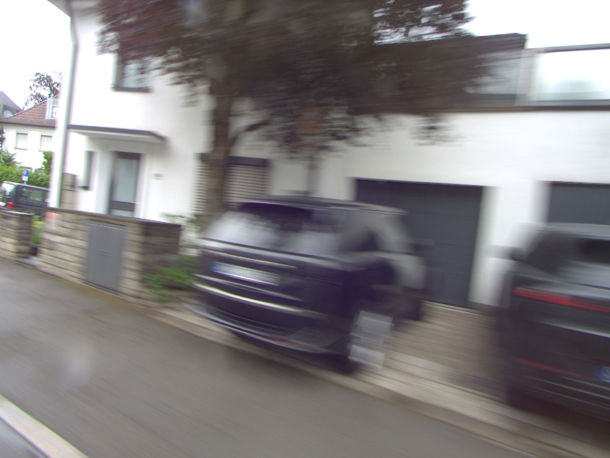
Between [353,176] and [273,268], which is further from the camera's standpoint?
[353,176]

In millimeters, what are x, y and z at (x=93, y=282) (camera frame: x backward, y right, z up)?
(-6231, -3593, -872)

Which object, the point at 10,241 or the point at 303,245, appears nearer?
the point at 303,245

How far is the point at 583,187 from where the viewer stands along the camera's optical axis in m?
7.15

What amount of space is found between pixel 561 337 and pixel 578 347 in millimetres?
123

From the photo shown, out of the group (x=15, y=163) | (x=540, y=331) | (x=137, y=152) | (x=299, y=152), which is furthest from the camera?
(x=15, y=163)

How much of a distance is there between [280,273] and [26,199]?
719 inches

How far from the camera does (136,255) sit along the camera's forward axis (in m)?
5.75

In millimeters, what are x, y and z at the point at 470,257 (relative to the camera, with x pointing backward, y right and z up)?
(-8113, 3496, -587)

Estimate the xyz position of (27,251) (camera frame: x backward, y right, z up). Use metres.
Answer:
(-8.07, -6.16, -0.48)

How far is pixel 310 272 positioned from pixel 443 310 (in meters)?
5.45

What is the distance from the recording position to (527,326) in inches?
122

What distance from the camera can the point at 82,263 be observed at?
257 inches

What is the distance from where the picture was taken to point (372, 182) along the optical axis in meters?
8.93

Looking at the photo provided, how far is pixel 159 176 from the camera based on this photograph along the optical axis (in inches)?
376

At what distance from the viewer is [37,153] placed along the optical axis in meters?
34.0

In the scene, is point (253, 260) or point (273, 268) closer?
point (273, 268)

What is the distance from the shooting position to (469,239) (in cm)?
812

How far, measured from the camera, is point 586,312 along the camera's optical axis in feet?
9.00

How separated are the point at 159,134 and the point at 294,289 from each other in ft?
25.7

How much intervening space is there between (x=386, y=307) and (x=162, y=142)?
7375 millimetres

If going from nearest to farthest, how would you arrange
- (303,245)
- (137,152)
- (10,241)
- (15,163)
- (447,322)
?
(303,245), (447,322), (10,241), (137,152), (15,163)

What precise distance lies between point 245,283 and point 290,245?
1.78ft
